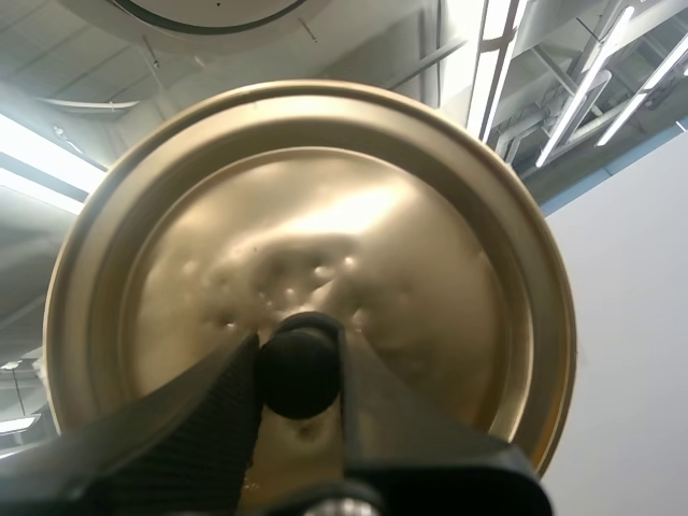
Prompt: Which is the closer of the two, the surface at <239, 31> or the lid at pixel <324, 203>?
Response: The lid at pixel <324, 203>

Prompt: distance from camera to the surface at <128, 420> (mm)?
Response: Around 71mm

Prompt: Where along the depth axis is the surface at <26, 348>, counting from the camera (mm)?
Response: Around 3014mm

Prompt: Say whether the surface at <654, 223> sits closer to the lens than the surface at <75, 171> does. (Y/N)
Response: Y

Prompt: What's the camera's distance to the surface at <162, 242> (mm)?
Response: Around 145mm

Prompt: Please tell me the depth of the surface at <48, 172> as seen from the camera. Measure in mm.
Response: Around 1659mm

